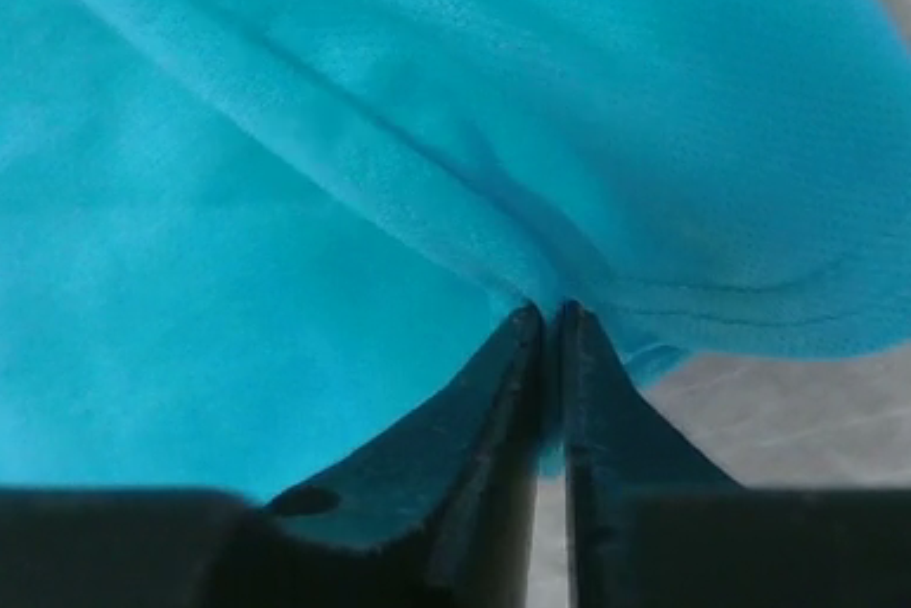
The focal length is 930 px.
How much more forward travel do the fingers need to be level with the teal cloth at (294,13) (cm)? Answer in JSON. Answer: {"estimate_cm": 2.5}
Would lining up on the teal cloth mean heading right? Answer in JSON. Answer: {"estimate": false}
